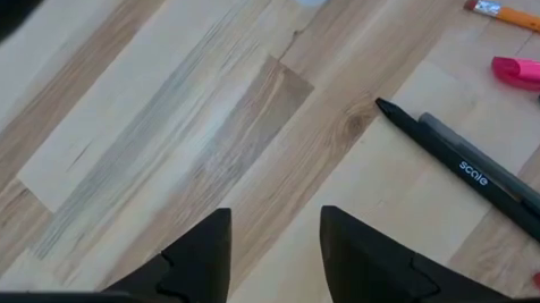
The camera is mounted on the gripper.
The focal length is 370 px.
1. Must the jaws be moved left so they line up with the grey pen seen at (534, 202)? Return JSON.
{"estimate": false}
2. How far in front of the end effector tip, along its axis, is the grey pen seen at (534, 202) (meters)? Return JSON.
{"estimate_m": 0.099}
